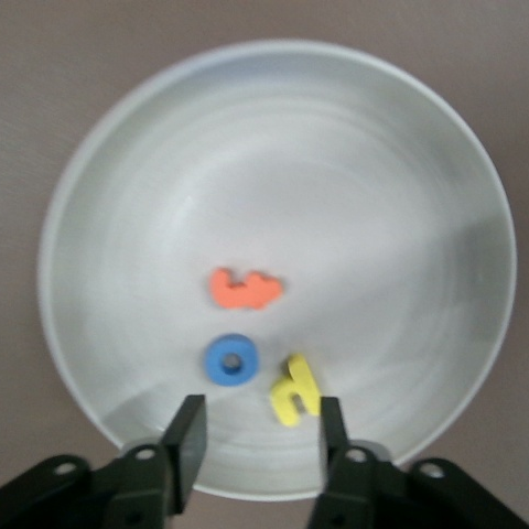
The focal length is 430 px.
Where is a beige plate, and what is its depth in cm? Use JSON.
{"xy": [268, 143], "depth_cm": 18.1}
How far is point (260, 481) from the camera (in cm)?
20.2
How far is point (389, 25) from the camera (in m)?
0.180
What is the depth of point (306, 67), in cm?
16.2
